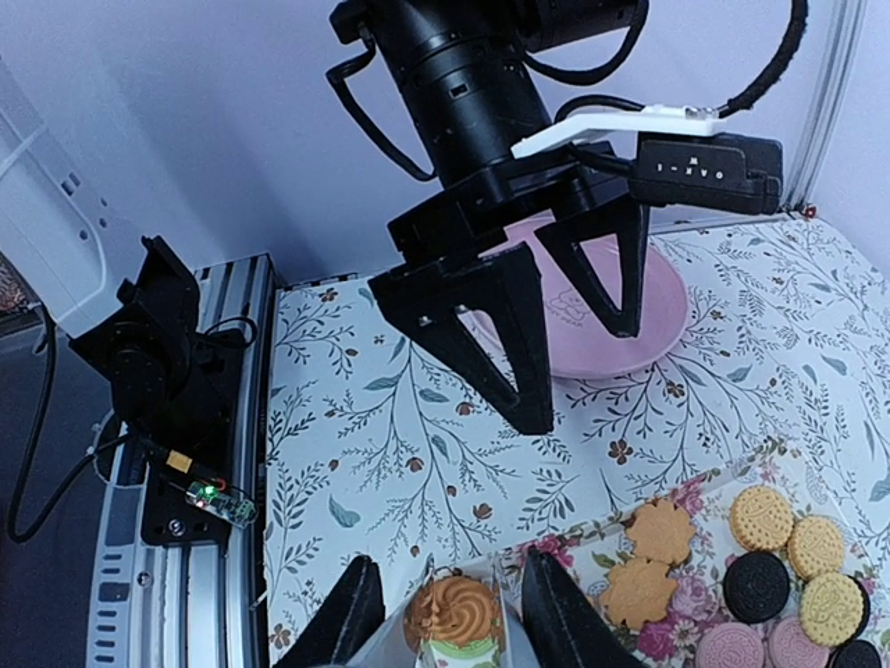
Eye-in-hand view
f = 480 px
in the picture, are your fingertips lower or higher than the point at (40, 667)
The fingertips are higher in the picture.
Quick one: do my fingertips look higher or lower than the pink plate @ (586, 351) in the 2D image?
In the 2D image, the fingertips appear lower than the pink plate @ (586, 351).
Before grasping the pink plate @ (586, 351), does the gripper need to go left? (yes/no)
no
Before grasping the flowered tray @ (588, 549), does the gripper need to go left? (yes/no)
no
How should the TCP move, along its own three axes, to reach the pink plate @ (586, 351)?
The hand-frame displacement from the fingertips to the pink plate @ (586, 351) is 0.111 meters to the right, 0.083 meters down and 0.261 meters forward.
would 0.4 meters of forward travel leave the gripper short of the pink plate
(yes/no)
no
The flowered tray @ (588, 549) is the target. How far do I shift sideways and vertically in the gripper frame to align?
It's 0.086 meters to the right and 0.143 meters down in the gripper's frame.
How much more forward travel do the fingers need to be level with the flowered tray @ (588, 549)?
Roughly 0.116 meters ahead of the tips.
